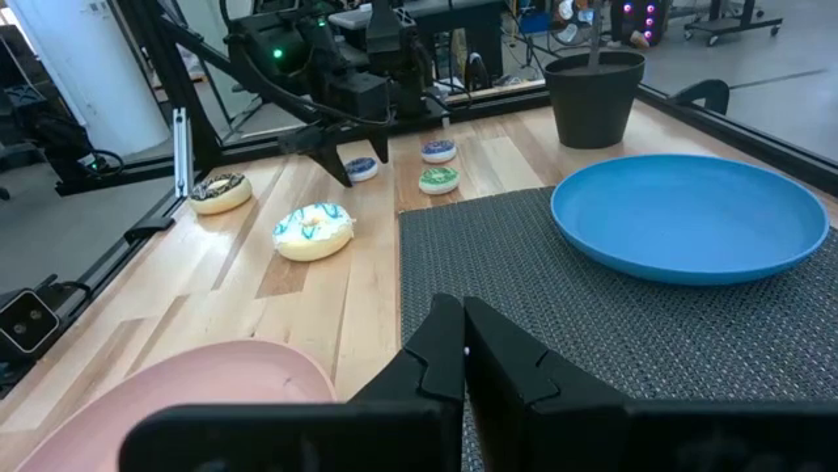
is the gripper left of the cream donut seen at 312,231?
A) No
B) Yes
A) No
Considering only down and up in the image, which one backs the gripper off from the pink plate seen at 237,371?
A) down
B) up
B) up
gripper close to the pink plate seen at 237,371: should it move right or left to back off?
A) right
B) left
A) right
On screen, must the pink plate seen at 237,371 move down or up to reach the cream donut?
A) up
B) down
A) up
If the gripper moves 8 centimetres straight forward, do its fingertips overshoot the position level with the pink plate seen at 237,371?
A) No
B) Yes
A) No
